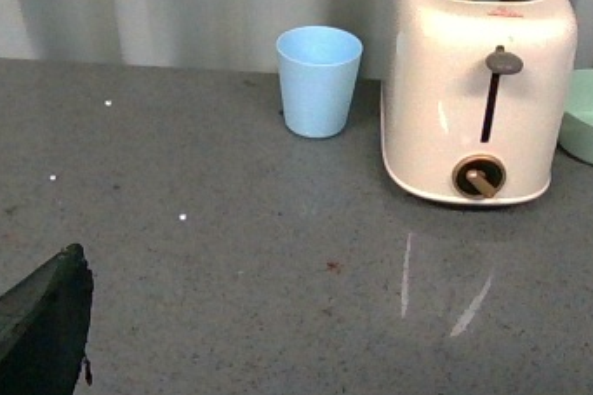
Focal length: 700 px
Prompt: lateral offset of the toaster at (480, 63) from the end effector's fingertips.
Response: 10.8 centimetres right

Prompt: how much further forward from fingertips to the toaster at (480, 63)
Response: 36.0 centimetres

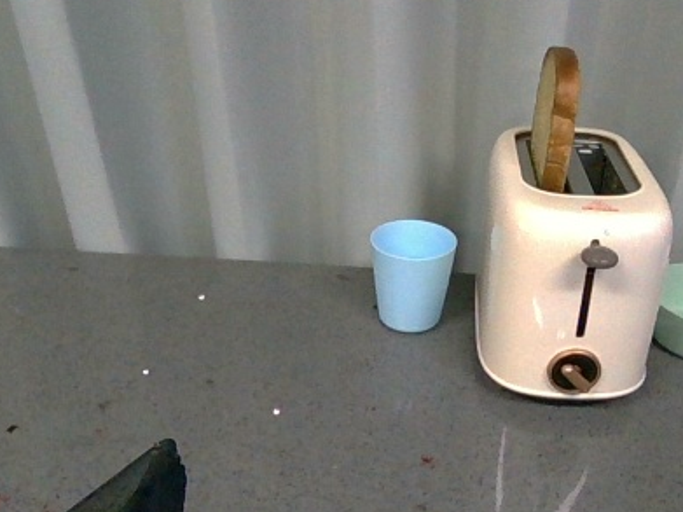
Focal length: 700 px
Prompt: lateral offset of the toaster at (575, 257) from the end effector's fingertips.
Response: 10.8 centimetres right

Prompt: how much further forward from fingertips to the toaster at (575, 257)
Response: 35.9 centimetres

